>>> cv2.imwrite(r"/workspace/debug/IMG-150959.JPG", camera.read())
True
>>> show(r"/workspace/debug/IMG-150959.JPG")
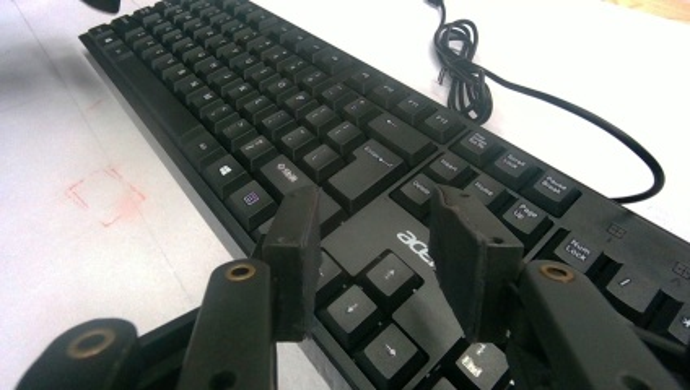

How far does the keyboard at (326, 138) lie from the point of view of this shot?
roughly 7.0 inches

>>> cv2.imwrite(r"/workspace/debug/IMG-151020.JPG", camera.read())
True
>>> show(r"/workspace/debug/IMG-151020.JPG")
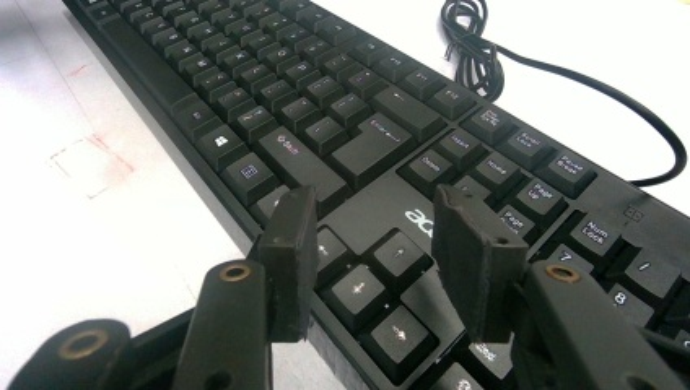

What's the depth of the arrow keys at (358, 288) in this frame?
roughly 4.6 inches

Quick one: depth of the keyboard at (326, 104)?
roughly 6.8 inches

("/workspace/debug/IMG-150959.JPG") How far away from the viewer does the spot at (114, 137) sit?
roughly 8.7 inches

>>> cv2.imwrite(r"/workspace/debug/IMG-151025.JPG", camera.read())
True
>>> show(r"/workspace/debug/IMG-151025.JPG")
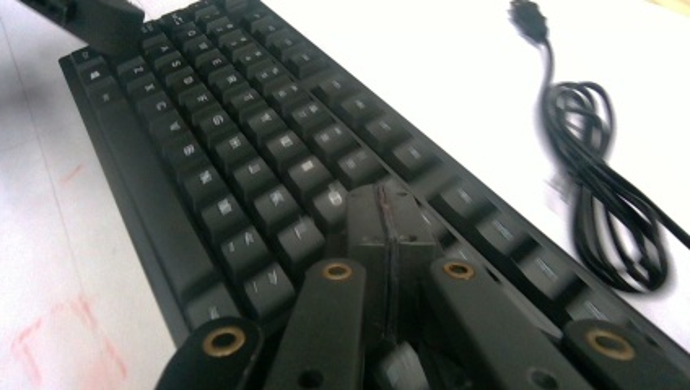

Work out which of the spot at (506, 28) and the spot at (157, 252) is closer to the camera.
the spot at (157, 252)

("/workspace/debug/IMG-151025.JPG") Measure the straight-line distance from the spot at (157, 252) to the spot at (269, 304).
roughly 2.0 inches

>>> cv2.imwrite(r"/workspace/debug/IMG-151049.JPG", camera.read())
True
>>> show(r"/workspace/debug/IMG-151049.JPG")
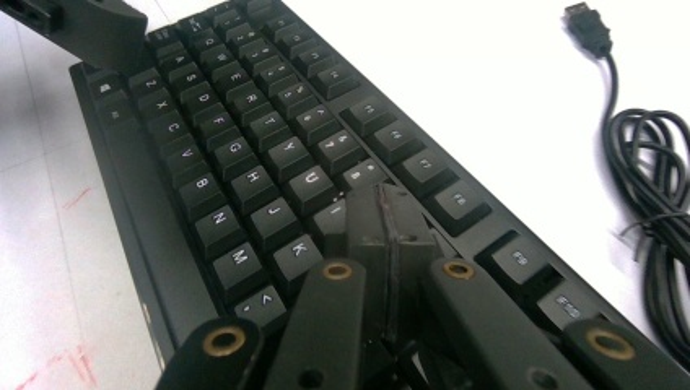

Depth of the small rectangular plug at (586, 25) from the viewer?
roughly 8.2 inches

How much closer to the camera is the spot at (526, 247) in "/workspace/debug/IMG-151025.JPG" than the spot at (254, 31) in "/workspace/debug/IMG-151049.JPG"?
2.9 inches

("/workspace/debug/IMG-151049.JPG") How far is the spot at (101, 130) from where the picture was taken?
roughly 6.6 inches

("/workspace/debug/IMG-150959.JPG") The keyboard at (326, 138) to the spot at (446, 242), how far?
roughly 4.1 inches

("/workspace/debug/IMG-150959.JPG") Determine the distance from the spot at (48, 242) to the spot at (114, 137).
roughly 3.0 inches

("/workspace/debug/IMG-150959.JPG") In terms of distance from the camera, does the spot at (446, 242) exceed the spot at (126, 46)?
no

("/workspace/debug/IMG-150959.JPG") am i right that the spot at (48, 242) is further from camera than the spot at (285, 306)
yes

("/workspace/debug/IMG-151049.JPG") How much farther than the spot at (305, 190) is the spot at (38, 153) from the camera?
roughly 1.8 inches

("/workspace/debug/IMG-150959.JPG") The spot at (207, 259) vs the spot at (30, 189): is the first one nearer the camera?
yes

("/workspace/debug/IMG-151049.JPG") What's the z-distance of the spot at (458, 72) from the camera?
roughly 7.9 inches

